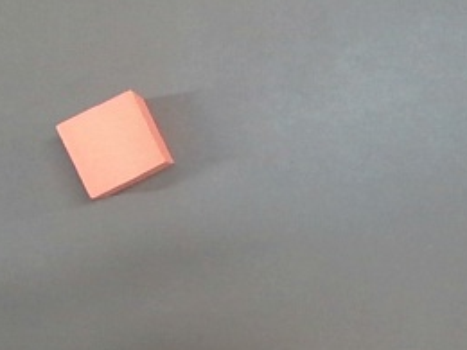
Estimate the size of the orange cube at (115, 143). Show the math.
Real size ≈ 6.6 cm
Edges: (74, 163), (155, 125)
Size in the image = √((155 - 74)² + (163 - 125)²) = 89 px
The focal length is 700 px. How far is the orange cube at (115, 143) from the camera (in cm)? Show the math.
Distance = focal length · real size / size in the image = 700 · 6.6 / 89 = 51.9 cm
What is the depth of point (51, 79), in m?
0.56
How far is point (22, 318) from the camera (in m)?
0.58
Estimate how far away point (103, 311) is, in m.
0.58
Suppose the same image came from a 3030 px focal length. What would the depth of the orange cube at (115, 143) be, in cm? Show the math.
Distance = focal length · real size / size in the image = 3030 · 6.6 / 89 = 224.7 cm
